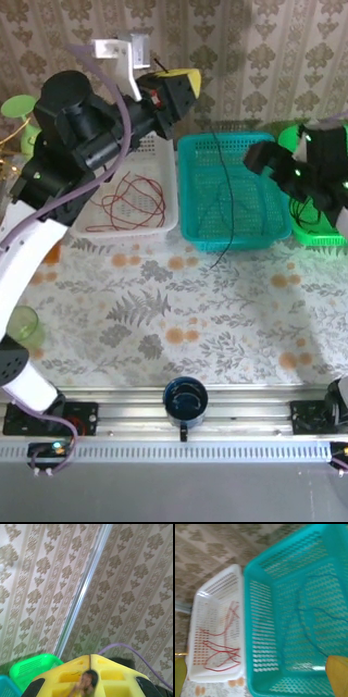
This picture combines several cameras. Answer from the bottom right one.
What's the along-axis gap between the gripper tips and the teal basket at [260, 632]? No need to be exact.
Around 24cm to go.

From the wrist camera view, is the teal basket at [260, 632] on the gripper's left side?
nope

